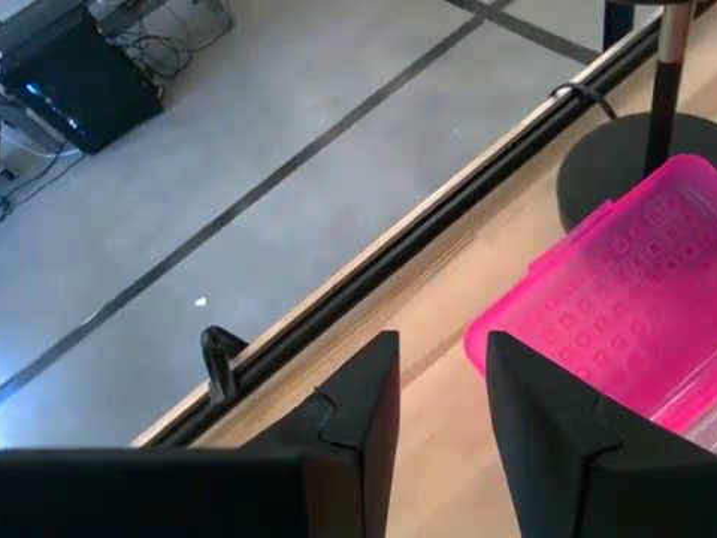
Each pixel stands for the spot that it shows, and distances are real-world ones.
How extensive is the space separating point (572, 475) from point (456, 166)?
1.68 m

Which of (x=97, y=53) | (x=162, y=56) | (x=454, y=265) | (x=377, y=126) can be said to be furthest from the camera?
(x=162, y=56)

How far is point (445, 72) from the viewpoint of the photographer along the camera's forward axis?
195.4 cm

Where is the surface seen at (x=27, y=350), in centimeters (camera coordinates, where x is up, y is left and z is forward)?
(-33.4, 134.6, 209.7)

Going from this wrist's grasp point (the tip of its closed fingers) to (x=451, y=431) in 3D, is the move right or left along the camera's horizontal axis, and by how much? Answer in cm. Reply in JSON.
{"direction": "right", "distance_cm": 5.1}

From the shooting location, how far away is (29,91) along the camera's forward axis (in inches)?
94.31

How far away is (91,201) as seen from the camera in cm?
249.0

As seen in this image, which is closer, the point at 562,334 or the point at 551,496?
the point at 551,496

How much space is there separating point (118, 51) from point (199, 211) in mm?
997

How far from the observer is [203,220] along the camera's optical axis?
82.14 inches

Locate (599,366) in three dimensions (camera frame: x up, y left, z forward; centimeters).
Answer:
(-6.9, -16.9, 32.4)

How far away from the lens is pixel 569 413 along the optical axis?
6.5 cm

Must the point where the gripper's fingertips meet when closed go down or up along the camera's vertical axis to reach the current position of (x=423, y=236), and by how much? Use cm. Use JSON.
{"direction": "up", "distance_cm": 5.0}

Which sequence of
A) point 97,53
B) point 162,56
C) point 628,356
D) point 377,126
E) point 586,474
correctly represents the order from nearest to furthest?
point 586,474
point 628,356
point 377,126
point 97,53
point 162,56

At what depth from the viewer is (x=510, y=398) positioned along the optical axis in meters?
0.09

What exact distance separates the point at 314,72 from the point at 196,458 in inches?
97.46

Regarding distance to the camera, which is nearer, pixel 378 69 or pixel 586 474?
pixel 586 474

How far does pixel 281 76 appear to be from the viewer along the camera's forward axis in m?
2.41

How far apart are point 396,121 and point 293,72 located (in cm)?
75.2

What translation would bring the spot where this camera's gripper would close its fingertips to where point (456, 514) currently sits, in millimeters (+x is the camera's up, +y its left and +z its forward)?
(-154, -48, 226)

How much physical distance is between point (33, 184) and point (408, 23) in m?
2.19

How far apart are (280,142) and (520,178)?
182.6cm

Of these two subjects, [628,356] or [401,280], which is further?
[401,280]

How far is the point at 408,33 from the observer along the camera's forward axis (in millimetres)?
2192

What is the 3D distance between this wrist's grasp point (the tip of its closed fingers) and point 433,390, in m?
0.29

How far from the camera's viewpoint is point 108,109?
258.8cm

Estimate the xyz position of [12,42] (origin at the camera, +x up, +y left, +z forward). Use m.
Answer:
(1.000, 1.519, 2.284)
